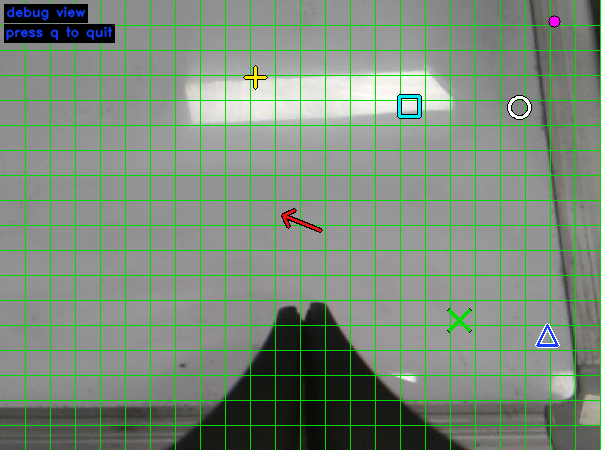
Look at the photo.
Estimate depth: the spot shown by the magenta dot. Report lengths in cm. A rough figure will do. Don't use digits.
Sixteen centimetres

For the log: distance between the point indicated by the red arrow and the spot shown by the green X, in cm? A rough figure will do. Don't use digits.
Seven centimetres

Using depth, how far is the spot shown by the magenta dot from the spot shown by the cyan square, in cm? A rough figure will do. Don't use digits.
Six centimetres

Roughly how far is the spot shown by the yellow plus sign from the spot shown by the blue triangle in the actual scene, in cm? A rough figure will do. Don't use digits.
Thirteen centimetres

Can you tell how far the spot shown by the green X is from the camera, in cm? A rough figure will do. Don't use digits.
Fifteen centimetres

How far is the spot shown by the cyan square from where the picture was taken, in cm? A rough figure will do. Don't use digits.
Sixteen centimetres

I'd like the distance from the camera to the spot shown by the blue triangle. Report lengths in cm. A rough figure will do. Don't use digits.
Fifteen centimetres

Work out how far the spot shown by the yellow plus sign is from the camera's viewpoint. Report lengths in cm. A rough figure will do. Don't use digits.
Sixteen centimetres

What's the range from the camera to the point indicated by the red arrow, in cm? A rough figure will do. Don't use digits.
Fifteen centimetres

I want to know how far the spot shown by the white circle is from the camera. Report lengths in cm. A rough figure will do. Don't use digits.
Sixteen centimetres

